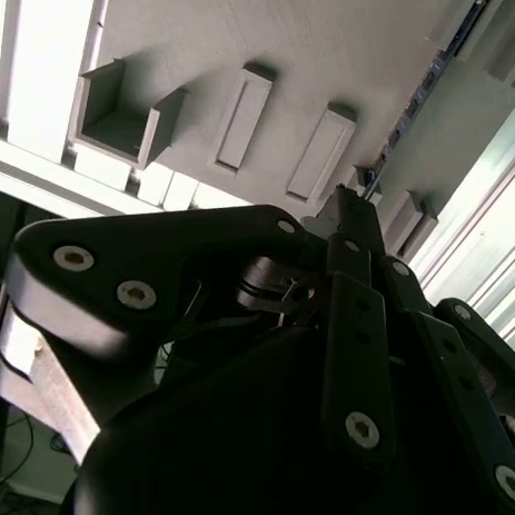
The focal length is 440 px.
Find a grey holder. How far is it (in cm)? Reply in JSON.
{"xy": [134, 138], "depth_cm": 22.7}
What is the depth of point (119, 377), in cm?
7.1
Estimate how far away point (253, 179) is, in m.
0.258
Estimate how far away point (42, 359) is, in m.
0.072
